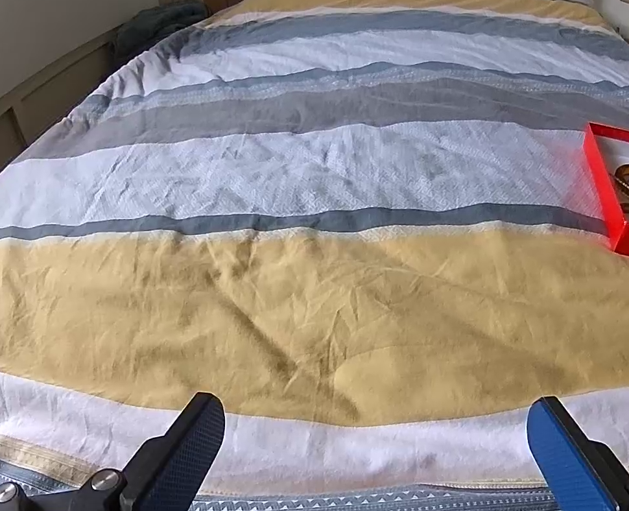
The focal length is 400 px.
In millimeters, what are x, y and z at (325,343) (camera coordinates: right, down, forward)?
(6, 57, 258)

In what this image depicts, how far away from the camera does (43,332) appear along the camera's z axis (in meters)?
0.29

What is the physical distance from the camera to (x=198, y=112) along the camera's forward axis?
0.60 meters

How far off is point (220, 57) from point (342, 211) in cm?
74.2

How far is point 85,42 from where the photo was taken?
140.9 centimetres

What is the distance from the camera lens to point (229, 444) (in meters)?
0.21

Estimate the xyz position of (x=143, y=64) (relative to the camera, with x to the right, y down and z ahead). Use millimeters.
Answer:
(-470, -508, 912)

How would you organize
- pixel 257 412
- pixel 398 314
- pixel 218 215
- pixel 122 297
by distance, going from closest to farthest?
pixel 257 412
pixel 398 314
pixel 122 297
pixel 218 215

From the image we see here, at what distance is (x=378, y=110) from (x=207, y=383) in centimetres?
41.2

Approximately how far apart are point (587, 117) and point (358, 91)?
0.35 metres

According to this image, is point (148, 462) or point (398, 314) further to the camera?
point (398, 314)

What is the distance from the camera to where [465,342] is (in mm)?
235

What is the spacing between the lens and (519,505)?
0.15 meters

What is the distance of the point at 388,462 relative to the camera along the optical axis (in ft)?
0.63

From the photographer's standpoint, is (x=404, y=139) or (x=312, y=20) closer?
(x=404, y=139)

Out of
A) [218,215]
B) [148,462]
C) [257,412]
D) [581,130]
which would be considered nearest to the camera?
[148,462]

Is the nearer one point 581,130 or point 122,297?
point 122,297

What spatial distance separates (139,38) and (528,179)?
1823 mm

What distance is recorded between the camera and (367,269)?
299mm

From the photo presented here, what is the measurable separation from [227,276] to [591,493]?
290mm

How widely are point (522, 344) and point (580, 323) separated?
0.168ft

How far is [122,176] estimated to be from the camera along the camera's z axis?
1.532 ft

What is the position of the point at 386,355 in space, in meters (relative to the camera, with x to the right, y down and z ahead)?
(0.044, 0.062, 0.241)
